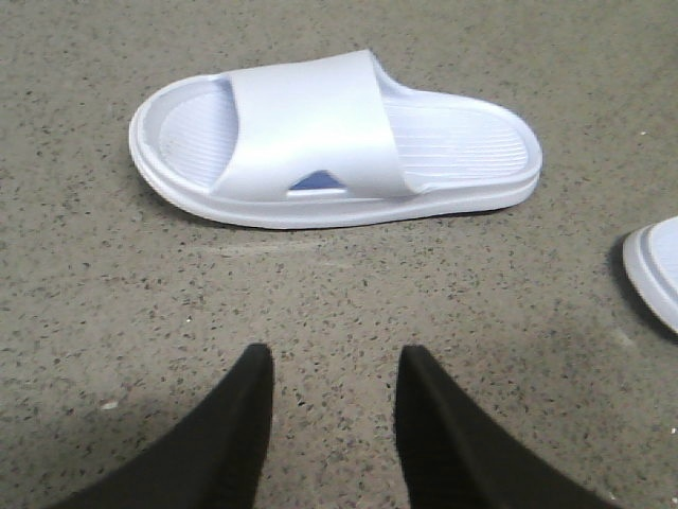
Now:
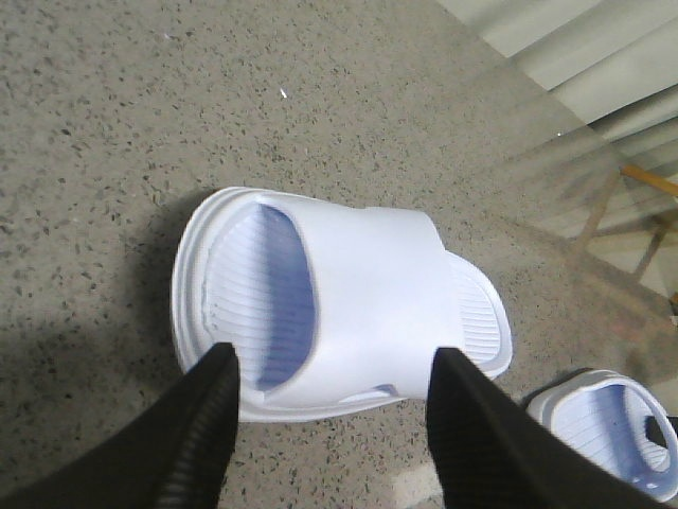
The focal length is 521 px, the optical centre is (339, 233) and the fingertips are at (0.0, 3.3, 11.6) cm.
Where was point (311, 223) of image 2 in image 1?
[241, 77]
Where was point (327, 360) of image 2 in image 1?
[250, 153]
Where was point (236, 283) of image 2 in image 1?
[197, 134]
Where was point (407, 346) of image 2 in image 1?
[330, 142]
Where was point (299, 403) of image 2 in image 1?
[244, 194]
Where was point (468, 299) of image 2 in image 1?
[478, 128]
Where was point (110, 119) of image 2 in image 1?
[116, 66]
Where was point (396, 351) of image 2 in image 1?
[321, 143]
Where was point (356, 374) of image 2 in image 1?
[284, 163]
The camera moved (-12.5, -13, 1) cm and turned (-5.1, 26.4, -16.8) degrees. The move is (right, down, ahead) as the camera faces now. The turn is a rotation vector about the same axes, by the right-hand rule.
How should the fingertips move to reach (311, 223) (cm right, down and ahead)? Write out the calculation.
Match in image 1: (241, 77)
Lens distortion: small
Corrected for the turn = (241, 77) rotated by (5.1, -26.4, 16.8) degrees = (17, -82)
Shift in y = -82 - 223 = -305 px
Pixels from centre = -82 - 233 = -315 px
Depth = (focal length * move down - pixels from centre * move ahead) / shift = (521 * (-13) - (-315) * 1) / (-305) = (-6773 - (-315)) / (-305) = -6458 / (-305) = 21.2 cm
Right of the camera = (x - centre x) * depth / focal length = (311 - 339) * 21.2 / 521 = -1.1 cm
Down from the camera = (y - centre y) * depth / focal length = (223 - 233) * 21.2 / 521 = -0.4 cm
Offset = (right, down, depth) - fingertips = (-1.1, -0.4, 21.2) - (0.0, 3.3, 11.6) = (-1.1, -3.7, 9.6) cm
Between the fingers? no
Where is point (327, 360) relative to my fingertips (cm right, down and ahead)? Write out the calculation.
Match in image 1: (250, 153)
Lens distortion: small
Corrected for the turn = (250, 153) rotated by (5.1, -26.4, 16.8) degrees = (2, 14)
Shift in y = 14 - 360 = -346 px
Pixels from centre = 14 - 233 = -219 px
Depth = (focal length * move down - pixels from centre * move ahead) / shift = (521 * (-13) - (-219) * 1) / (-346) = (-6773 - (-219)) / (-346) = -6554 / (-346) = 18.9 cm
Right of the camera = (x - centre x) * depth / focal length = (327 - 339) * 18.9 / 521 = -0.4 cm
Down from the camera = (y - centre y) * depth / focal length = (360 - 233) * 18.9 / 521 = 4.6 cm
Offset = (right, down, depth) - fingertips = (-0.4, 4.6, 18.9) - (0.0, 3.3, 11.6) = (-0.4, 1.3, 7.3) cm
Between the fingers? no
